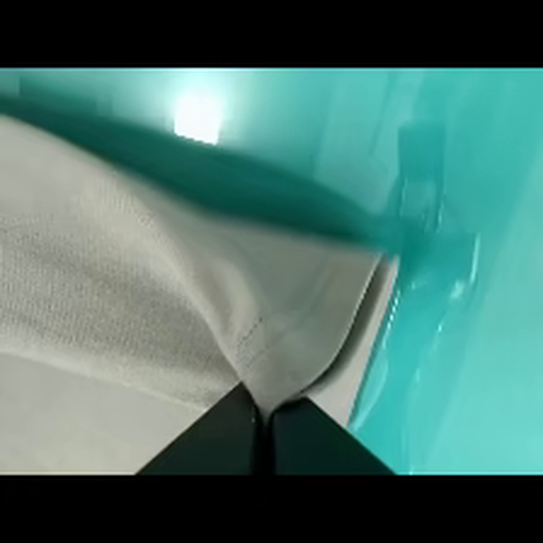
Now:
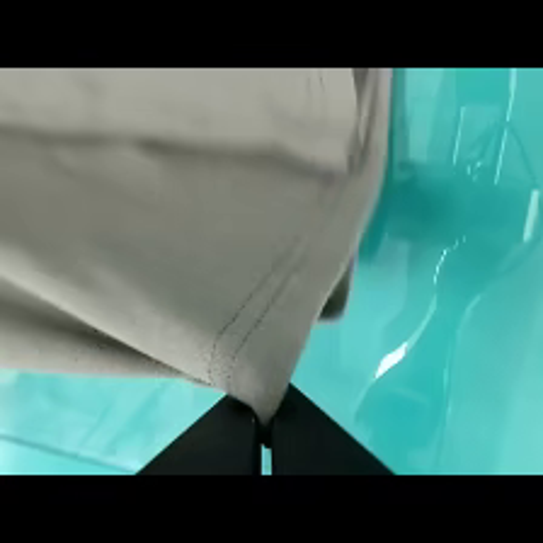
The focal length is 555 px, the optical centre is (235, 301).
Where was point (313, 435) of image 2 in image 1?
on the gripper
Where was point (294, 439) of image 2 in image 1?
on the gripper
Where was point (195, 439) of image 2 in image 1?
on the gripper
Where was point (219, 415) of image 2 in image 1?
on the gripper
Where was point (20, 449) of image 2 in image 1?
out of view
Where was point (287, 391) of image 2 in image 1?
on the gripper
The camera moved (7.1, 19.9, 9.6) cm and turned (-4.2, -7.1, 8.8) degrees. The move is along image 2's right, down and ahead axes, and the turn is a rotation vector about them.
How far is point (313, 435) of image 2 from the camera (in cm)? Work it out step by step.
In image 1: it moves with the camera, so can't triangulate
Estimated depth ≈ 12.4 cm
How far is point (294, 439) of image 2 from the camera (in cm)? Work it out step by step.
In image 1: it moves with the camera, so can't triangulate
Estimated depth ≈ 12.3 cm
